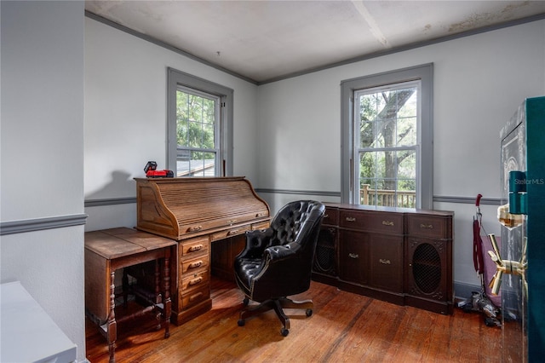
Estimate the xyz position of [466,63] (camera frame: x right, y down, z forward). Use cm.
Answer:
(205, -125, 295)

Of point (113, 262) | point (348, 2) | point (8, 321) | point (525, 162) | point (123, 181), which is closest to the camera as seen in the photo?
point (525, 162)

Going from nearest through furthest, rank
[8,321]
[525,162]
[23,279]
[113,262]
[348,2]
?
1. [525,162]
2. [8,321]
3. [23,279]
4. [113,262]
5. [348,2]

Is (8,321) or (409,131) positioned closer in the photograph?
(8,321)

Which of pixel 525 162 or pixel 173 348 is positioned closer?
pixel 525 162

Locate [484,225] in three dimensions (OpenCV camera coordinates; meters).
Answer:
(2.20, 0.45, 2.88)

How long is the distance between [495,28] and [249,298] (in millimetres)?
3620

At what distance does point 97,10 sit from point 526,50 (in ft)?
13.3

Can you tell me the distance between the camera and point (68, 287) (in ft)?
5.80

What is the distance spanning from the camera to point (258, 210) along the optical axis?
338 centimetres

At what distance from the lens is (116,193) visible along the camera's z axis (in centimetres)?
284

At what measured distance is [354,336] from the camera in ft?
7.64

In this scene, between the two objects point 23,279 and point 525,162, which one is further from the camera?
point 23,279

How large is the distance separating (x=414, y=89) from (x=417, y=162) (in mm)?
871

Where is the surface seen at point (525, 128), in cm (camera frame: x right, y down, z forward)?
(72, -15, 79)

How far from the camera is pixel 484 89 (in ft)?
9.39

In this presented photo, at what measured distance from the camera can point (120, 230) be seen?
2.73 metres

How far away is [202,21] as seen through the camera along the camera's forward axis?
2.74 m

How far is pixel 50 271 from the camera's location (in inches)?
66.5

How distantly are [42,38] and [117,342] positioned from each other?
221 centimetres

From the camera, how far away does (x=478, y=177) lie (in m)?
2.90

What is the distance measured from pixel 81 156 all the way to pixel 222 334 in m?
1.75

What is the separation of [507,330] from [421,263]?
1.84 metres
